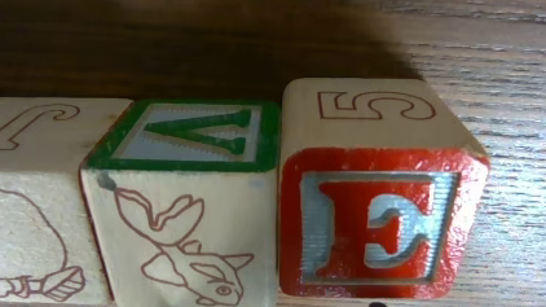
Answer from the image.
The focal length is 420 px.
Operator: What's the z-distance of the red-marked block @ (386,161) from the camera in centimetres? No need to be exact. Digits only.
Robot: 6
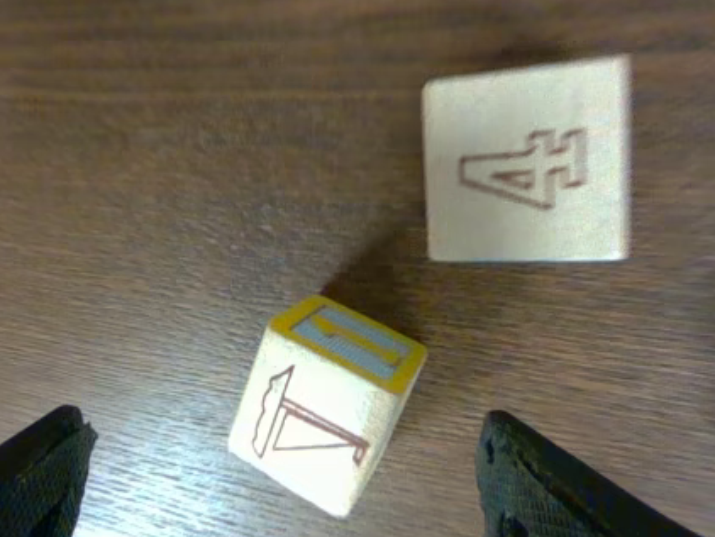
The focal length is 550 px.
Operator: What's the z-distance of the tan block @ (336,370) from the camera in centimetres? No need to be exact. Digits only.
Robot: 10
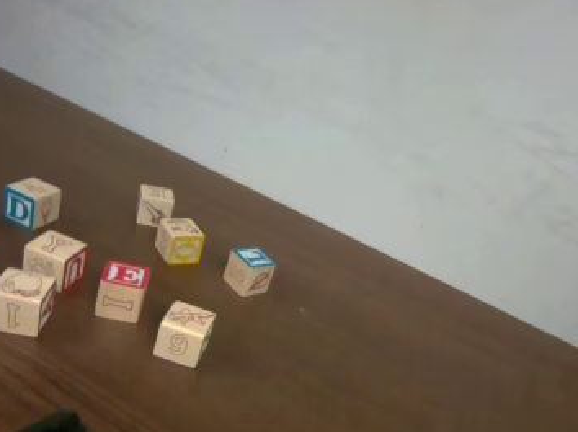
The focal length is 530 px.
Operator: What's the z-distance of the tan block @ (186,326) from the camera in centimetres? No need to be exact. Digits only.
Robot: 35
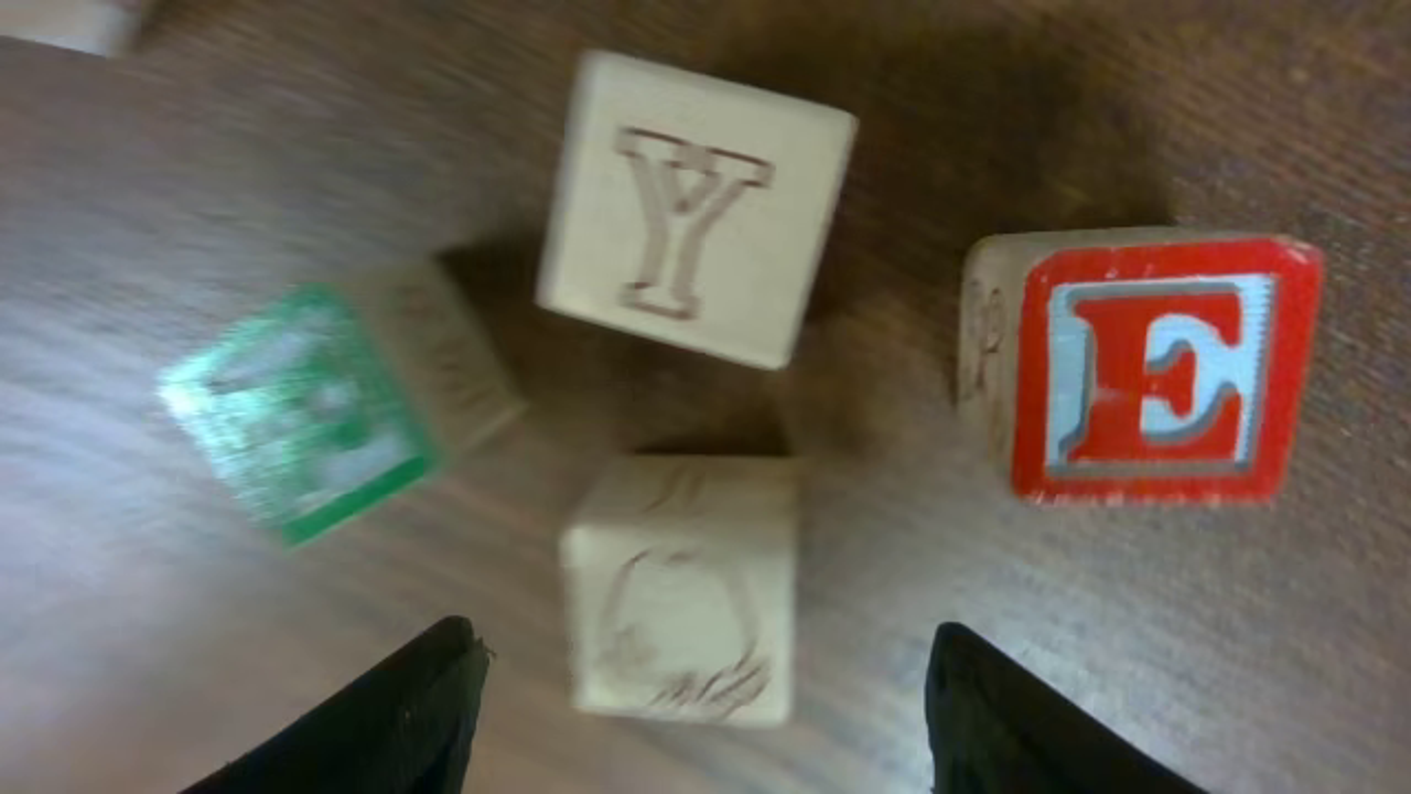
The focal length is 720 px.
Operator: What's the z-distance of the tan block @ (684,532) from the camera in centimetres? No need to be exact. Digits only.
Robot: 9
